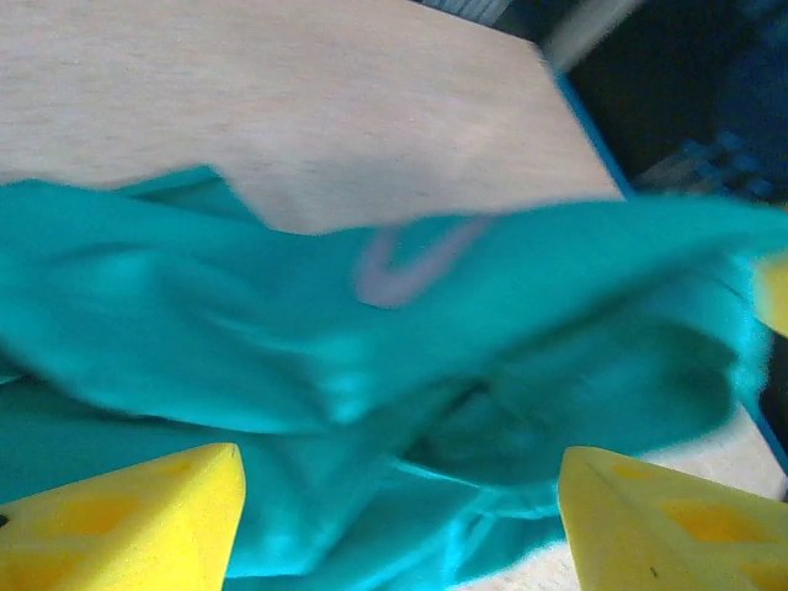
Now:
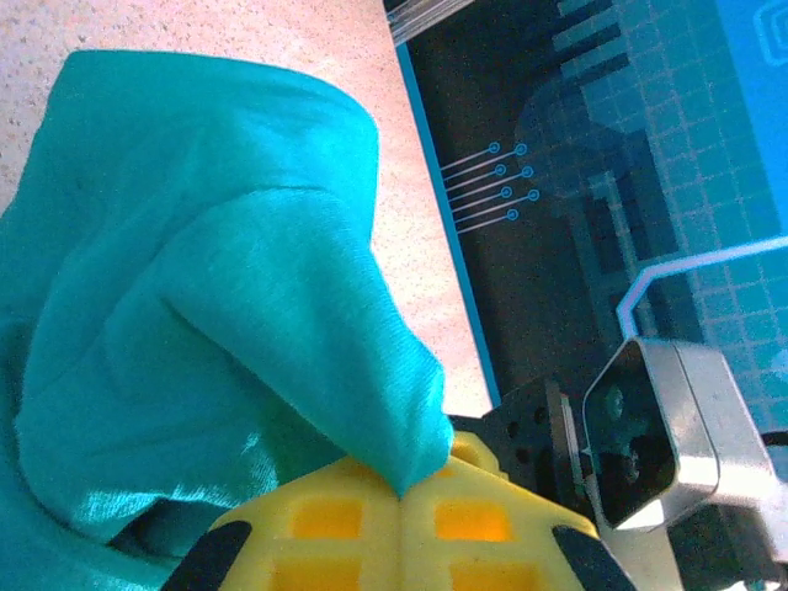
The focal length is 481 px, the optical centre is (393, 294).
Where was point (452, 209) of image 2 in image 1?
hidden
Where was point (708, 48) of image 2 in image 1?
out of view
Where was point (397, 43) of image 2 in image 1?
[558, 77]
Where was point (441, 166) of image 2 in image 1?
[631, 184]
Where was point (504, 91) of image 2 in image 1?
[690, 85]
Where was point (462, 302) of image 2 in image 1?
hidden
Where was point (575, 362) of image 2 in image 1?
out of view
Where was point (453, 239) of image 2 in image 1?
hidden
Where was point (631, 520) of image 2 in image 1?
out of view
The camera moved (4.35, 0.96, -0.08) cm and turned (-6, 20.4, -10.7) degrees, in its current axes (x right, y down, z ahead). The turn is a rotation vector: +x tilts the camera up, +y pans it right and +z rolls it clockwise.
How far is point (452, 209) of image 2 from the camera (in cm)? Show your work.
Match in image 1: hidden, so can't triangulate
Depth by eye ≈ 79.8 cm
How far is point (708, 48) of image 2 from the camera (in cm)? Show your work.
Match in image 1: out of view, so can't triangulate
Depth by eye ≈ 60.0 cm
